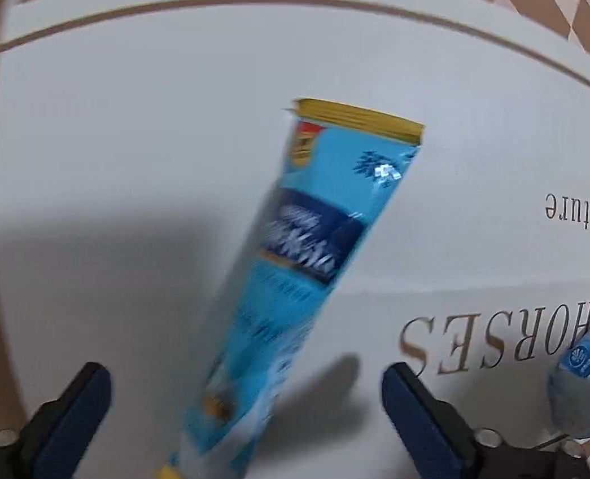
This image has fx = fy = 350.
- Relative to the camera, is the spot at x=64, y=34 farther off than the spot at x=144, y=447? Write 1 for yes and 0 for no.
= 0
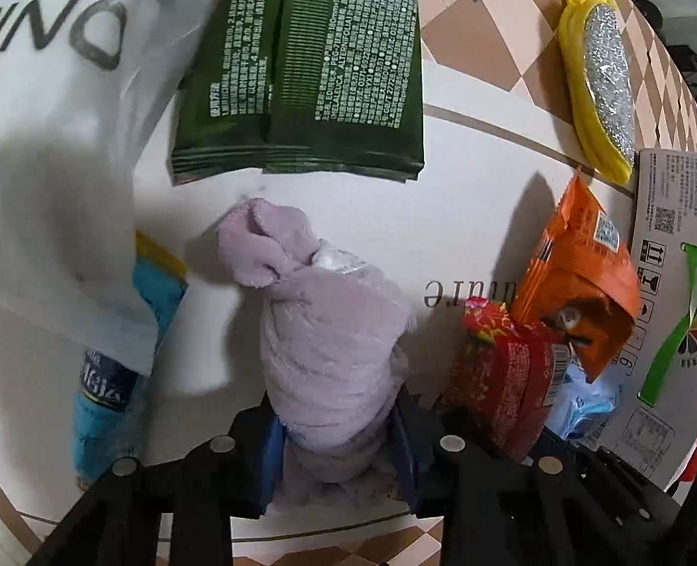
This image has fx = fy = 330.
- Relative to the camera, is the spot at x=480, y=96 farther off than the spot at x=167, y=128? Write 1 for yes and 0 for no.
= 1
